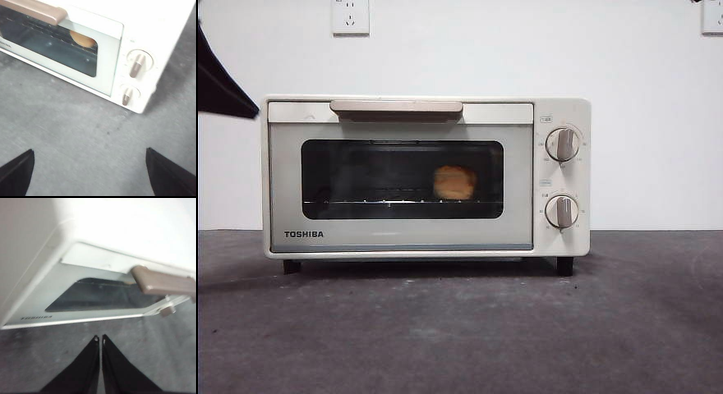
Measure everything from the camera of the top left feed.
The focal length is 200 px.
(1) Would the oven @ (153, 27) remain out ahead of the end effector after it moves 4.2 inches forward? Write 1 for yes and 0 for no.
Solution: 1
(2) what in-plane offset gets the end effector aligned with the oven @ (153, 27) in the wrist cam view
(Unit: inches) Digits only. Count right and down as positive.
Solution: [2.9, -2.9]
